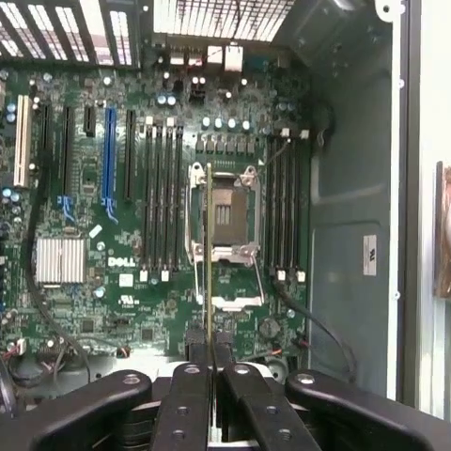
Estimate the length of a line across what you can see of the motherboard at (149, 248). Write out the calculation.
Actual size ≈ 29.1 cm
Opposite edges: (149, 68), (149, 356)
Size in pixels = 356 - 68 = 288 px
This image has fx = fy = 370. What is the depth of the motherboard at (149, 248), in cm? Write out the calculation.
Distance from the camera = focal length · actual size / size in pixels = 370 · 29.1 / 288 = 37.4 cm
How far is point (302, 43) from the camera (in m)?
0.319
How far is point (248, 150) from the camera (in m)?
0.376
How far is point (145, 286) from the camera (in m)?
0.369
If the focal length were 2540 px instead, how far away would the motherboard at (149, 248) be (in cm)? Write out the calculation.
Distance from the camera = focal length · actual size / size in pixels = 2540 · 29.1 / 288 = 256.6 cm
